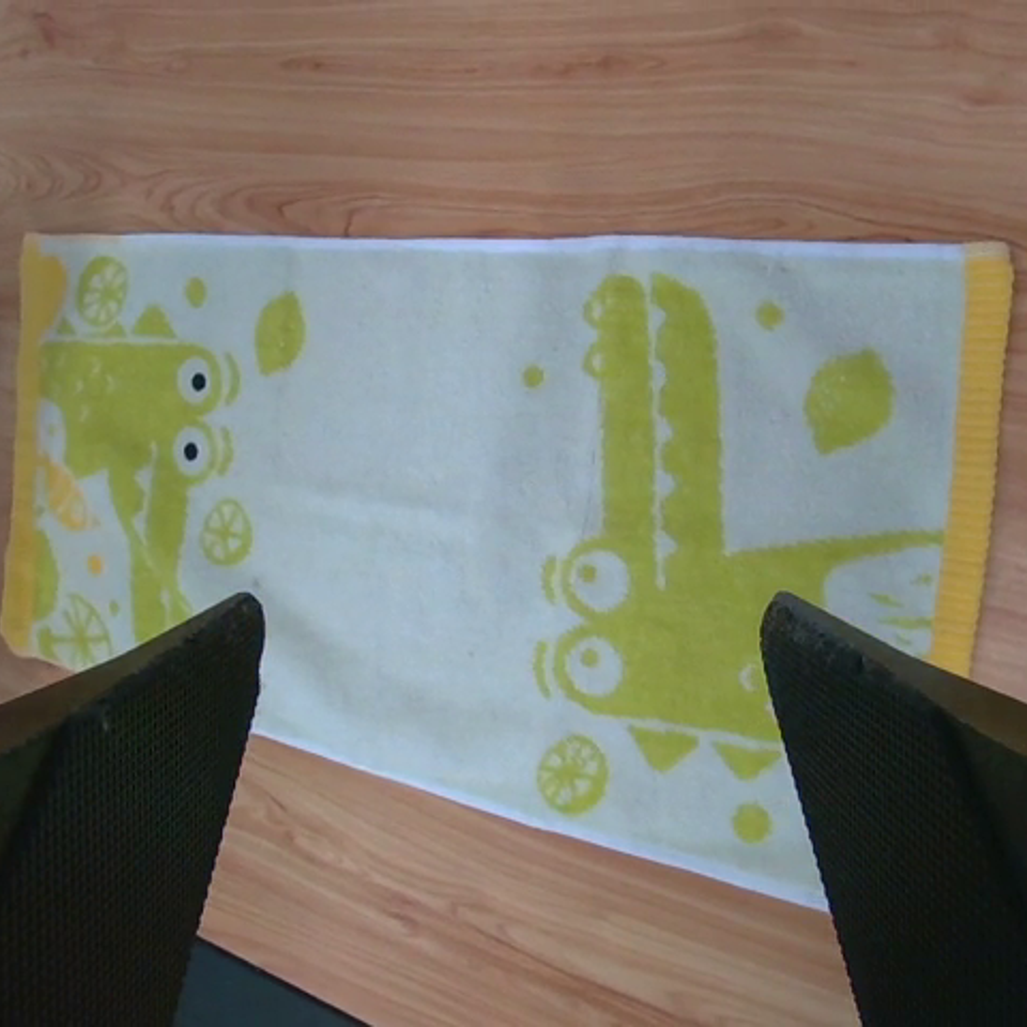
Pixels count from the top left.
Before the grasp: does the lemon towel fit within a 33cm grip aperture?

yes

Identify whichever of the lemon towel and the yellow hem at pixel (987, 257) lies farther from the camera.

The farther one is the lemon towel.

